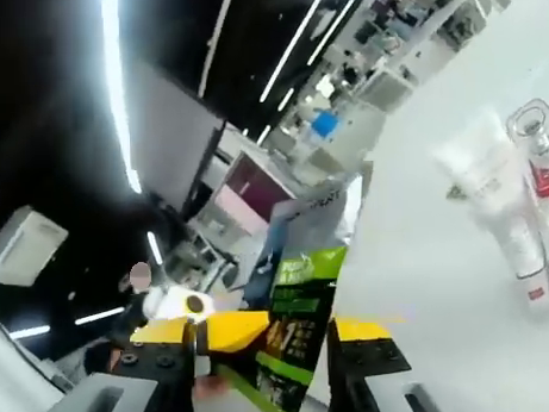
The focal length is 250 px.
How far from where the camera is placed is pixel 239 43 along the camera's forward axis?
10.695ft

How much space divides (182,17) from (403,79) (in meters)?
2.26

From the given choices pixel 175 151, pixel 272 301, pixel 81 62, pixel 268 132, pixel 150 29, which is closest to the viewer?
pixel 272 301

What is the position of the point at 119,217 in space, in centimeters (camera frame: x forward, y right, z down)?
(331.9, -233.5, 16.6)

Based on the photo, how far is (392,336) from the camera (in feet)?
0.94

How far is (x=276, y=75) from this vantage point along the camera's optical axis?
4352mm

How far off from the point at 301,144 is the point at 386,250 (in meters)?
3.27

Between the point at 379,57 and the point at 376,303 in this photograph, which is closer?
the point at 376,303

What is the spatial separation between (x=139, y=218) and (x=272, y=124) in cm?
311.1

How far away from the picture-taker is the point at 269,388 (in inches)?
4.59

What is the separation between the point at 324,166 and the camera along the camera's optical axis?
358.2 cm

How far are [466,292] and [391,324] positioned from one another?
123 millimetres

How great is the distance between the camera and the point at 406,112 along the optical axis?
90.0 cm

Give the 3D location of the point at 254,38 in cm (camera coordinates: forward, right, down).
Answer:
(337.7, -28.1, -266.0)

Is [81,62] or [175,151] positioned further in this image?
[81,62]

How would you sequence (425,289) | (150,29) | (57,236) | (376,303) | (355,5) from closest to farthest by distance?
(425,289)
(376,303)
(150,29)
(57,236)
(355,5)

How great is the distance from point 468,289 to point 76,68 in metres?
2.54

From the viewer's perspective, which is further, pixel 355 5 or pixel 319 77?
pixel 319 77

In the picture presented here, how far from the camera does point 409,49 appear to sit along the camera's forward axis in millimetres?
1887

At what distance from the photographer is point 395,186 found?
1.986 feet

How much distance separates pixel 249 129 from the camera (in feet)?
16.72

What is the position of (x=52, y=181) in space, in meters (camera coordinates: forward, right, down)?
(1.881, -2.300, -0.270)

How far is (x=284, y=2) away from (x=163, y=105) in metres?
3.88
